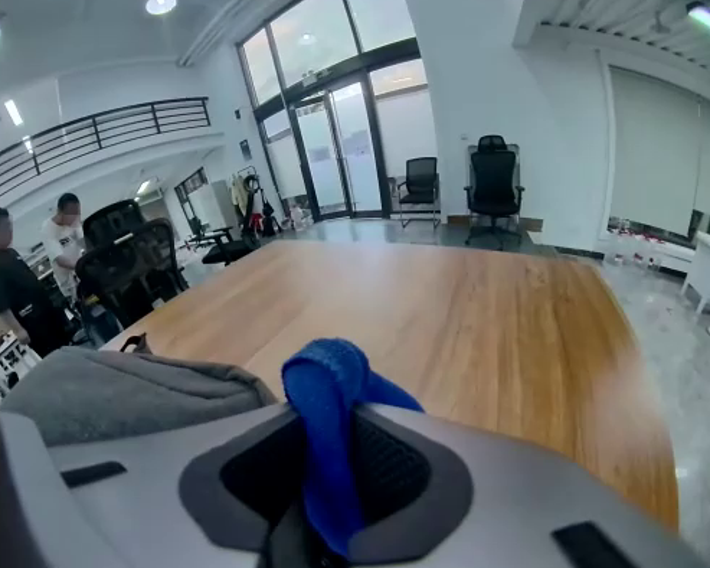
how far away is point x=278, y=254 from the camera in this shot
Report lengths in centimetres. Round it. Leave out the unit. 67
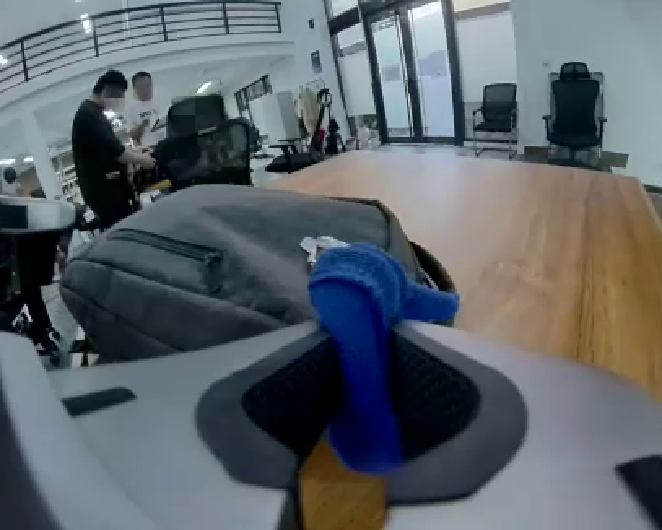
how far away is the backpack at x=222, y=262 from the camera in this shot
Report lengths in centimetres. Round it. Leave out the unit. 20
